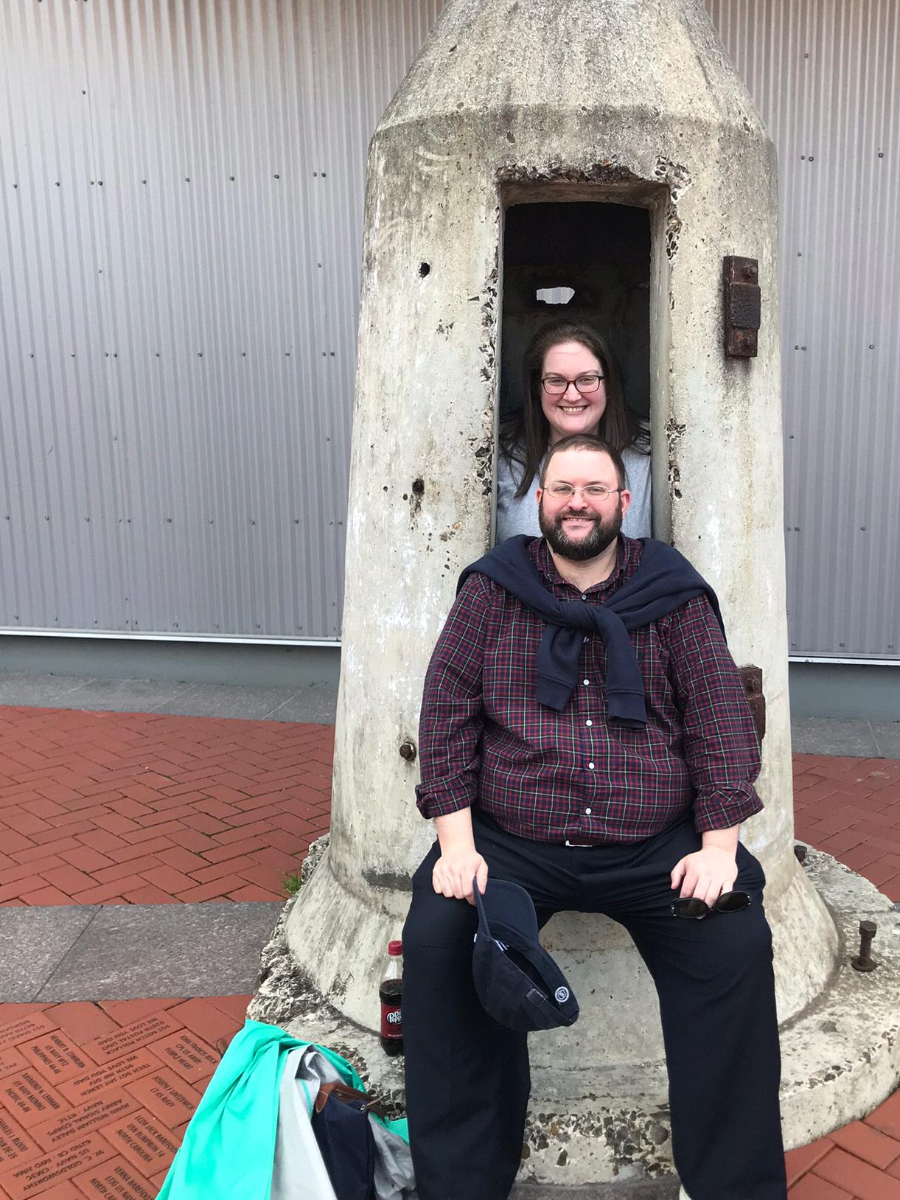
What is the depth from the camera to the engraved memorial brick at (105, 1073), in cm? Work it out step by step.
Edge pixels: (64, 1096), (155, 1057)
Physical span across the view ≈ 27.4 cm
Apparent span = √((155 - 64)² + (1096 - 1057)²) = 99 px
Focal length ≈ 1020 px
Distance = focal length × physical span / apparent span = 1020 × 27.4 / 99 = 282.3 cm
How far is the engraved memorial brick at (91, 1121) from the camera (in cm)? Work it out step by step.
Edge pixels: (35, 1140), (129, 1098)
Physical span across the view ≈ 26.9 cm
Apparent span = √((129 - 35)² + (1140 - 1098)²) = 103 px
Distance = focal length × physical span / apparent span = 1020 × 26.9 / 103 = 266.4 cm
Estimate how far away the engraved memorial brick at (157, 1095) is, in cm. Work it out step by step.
Edge pixels: (138, 1079), (187, 1122)
Physical span across the view ≈ 17.6 cm
Apparent span = √((187 - 138)² + (1122 - 1079)²) = 65 px
Distance = focal length × physical span / apparent span = 1020 × 17.6 / 65 = 276.2 cm
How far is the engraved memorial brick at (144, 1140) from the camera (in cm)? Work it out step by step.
Edge pixels: (118, 1120), (168, 1167)
Physical span across the view ≈ 17.4 cm
Apparent span = √((168 - 118)² + (1167 - 1120)²) = 69 px
Distance = focal length × physical span / apparent span = 1020 × 17.4 / 69 = 257.2 cm
